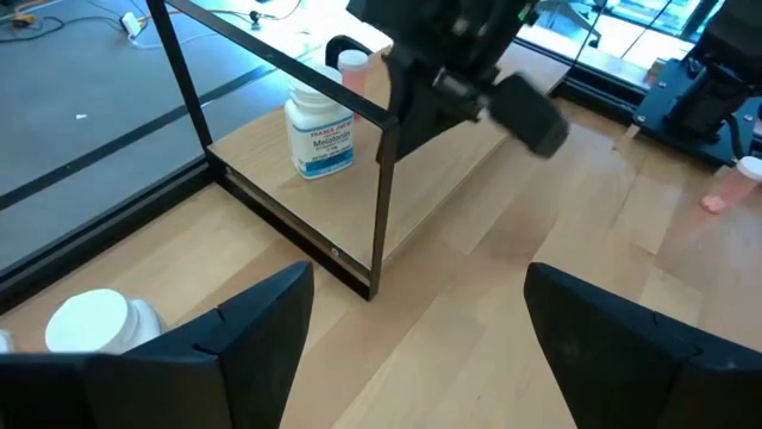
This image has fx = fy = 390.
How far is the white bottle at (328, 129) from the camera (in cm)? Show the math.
Real size ≈ 5.2 cm
Endpoints: (288, 129), (353, 129)
Size in the image = 353 − 288 = 65 px
Depth = focal length × real size / size in the image = 390 × 5.2 / 65 = 31.2 cm
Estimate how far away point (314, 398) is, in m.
0.267
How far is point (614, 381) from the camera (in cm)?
7.0
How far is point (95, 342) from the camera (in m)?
0.200
